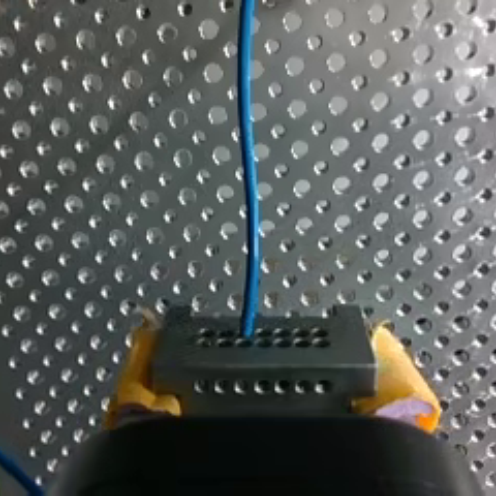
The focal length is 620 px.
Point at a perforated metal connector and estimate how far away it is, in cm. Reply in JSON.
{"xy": [290, 370], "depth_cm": 11.1}
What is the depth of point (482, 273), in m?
0.327
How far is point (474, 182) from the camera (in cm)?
31.1
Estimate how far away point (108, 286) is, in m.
0.341
